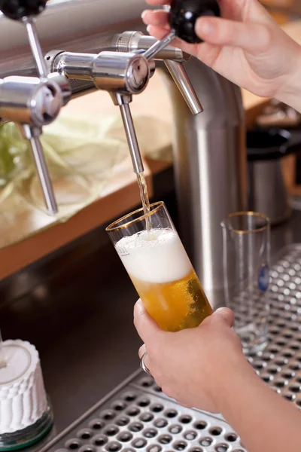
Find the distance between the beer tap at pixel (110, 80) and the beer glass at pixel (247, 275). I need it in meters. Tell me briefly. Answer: approx 0.5 meters
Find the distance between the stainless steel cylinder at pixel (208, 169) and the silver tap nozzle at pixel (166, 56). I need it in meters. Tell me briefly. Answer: approx 0.4 meters
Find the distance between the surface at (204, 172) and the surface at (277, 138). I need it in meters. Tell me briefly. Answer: approx 0.4 meters
